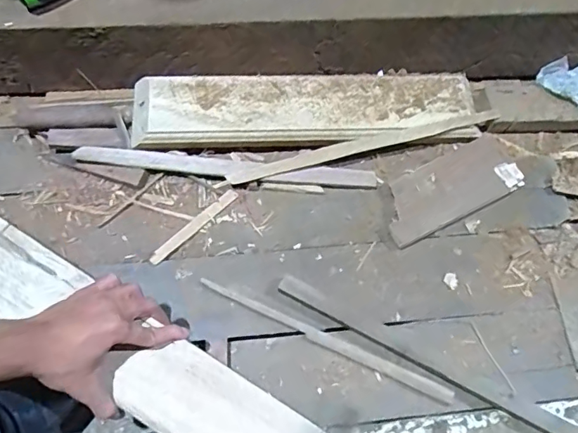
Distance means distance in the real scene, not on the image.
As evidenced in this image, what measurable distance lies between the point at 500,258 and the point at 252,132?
1.205 ft

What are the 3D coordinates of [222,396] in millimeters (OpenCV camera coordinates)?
(-65, 178, 465)

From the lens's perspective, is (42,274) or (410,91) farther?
(410,91)

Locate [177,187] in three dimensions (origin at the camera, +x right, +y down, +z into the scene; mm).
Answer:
(-150, -39, 635)

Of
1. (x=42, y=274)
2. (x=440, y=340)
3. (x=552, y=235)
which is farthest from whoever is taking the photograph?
(x=552, y=235)

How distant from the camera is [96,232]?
0.611 metres

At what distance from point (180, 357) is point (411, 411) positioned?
0.269 m

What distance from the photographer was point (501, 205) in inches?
24.85

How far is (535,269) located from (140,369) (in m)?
0.494

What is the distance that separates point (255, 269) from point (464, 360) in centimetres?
27.4

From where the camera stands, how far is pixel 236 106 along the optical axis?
63.5 cm

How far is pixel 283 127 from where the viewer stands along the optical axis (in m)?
0.642

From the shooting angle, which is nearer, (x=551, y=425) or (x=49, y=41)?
(x=551, y=425)

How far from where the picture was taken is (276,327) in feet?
1.850

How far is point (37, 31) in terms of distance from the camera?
1.931 ft

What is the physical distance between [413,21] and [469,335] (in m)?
0.404

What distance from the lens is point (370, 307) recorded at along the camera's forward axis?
58.0 cm

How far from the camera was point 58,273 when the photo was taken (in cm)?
48.6

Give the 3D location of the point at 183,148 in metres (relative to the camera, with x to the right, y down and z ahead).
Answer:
(-0.144, -0.093, 0.642)

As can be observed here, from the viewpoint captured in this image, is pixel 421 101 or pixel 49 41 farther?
pixel 421 101

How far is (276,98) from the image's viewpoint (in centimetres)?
64.5

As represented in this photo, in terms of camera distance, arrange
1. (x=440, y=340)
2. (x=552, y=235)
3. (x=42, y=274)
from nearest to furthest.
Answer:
(x=42, y=274) < (x=440, y=340) < (x=552, y=235)

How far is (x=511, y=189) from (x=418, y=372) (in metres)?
0.278
